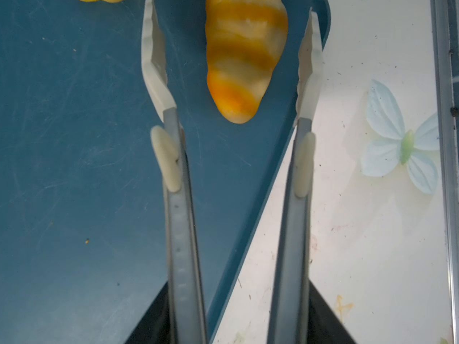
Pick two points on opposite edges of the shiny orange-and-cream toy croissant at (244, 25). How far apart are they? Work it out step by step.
Real span ~ 5.5 cm
Edge pixels: (205, 25), (287, 25)
Apparent span = 287 - 205 = 82 px
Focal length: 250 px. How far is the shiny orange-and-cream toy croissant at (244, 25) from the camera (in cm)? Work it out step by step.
Distance from the camera = focal length * real span / apparent span = 250 * 5.5 / 82 = 16.8 cm
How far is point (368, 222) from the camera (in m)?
0.231
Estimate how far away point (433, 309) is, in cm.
24.3
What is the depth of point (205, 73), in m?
0.198
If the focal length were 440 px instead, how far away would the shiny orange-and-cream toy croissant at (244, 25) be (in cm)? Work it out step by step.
Distance from the camera = focal length * real span / apparent span = 440 * 5.5 / 82 = 29.5 cm
